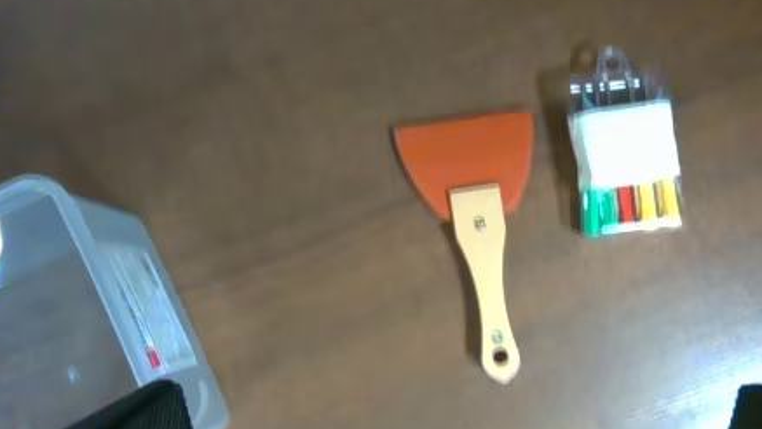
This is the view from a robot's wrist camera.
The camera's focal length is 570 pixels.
For reaching the container located at column 46, row 325, does the wooden handle located at column 476, row 201 go up or down in the picture?
Down
Compared with the wooden handle located at column 476, row 201, which side is the label located at column 170, row 354 on in the image, left or right?
Left
Someone wants to drag the orange blade located at column 471, row 150 to the label located at column 170, row 354. Do they drag it right or left in the picture?
Left
left or right: the container located at column 46, row 325 position relative to gripper in the image?
Left
